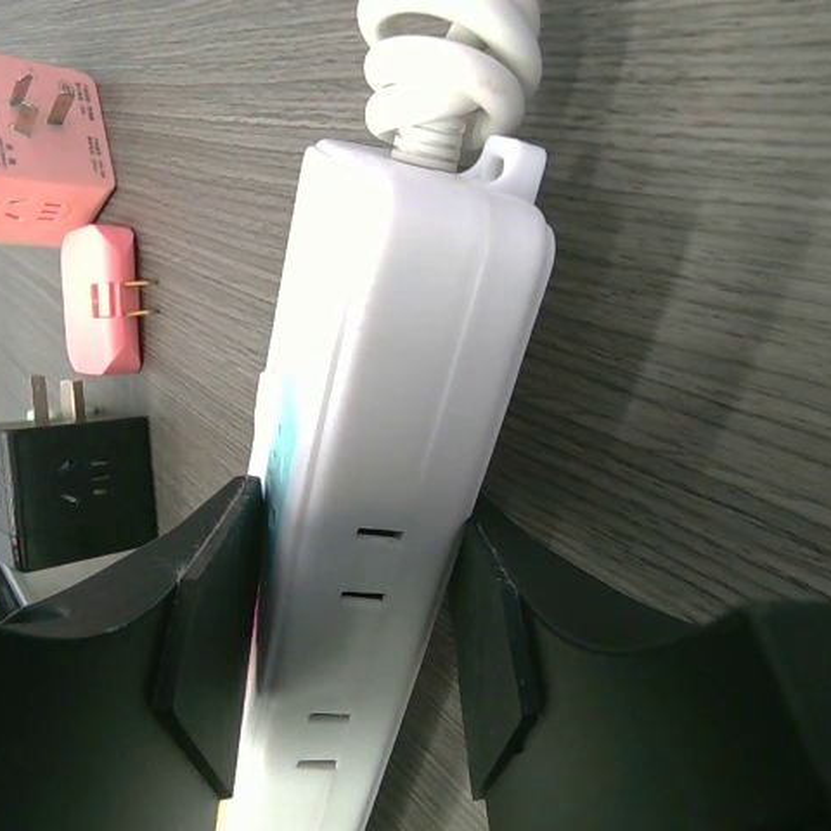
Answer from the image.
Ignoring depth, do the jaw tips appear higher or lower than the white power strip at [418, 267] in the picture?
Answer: lower
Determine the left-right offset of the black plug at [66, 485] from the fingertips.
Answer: left by 12.1cm
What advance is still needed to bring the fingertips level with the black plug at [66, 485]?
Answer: about 7.3cm
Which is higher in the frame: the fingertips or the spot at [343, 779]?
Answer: the fingertips
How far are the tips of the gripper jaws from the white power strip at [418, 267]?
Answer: about 6.8cm
